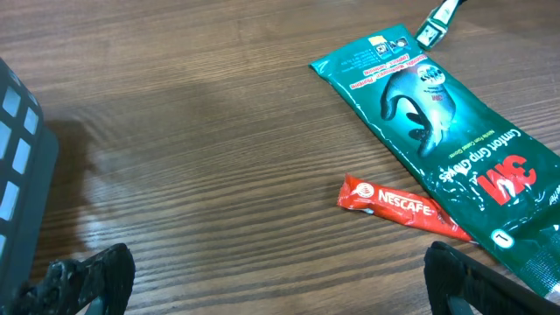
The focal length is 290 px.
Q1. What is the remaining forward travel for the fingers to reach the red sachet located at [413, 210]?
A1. About 5.1 inches along the axis.

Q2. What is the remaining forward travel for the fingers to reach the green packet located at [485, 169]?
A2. About 6.3 inches along the axis.

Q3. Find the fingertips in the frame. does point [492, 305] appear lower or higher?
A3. Point [492, 305] is lower in the frame.

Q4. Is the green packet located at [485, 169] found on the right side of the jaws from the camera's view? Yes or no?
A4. Yes.

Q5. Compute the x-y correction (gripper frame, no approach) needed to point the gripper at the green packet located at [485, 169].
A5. It's 7.5 inches right and 2.1 inches down in the gripper's frame.

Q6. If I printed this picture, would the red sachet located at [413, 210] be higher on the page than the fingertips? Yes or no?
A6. Yes.

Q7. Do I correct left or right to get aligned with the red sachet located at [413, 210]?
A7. Pretty sure it's right.

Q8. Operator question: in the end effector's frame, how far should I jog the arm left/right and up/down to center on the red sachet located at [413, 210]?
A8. The in-plane displacement from the gripper axis to the red sachet located at [413, 210] amounts to 4.5 inches right and 3.0 inches down.

